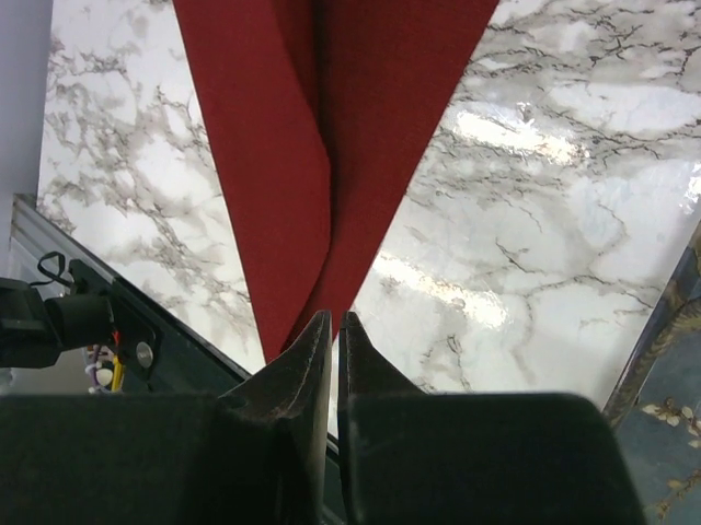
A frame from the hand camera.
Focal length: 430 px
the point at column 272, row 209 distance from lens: 0.367 metres
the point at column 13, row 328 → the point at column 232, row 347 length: 0.204 metres
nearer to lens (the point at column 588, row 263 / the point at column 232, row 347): the point at column 588, row 263
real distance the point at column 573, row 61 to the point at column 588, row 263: 0.113 metres
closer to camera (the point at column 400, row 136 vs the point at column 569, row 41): the point at column 569, row 41
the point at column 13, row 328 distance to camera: 0.399 metres
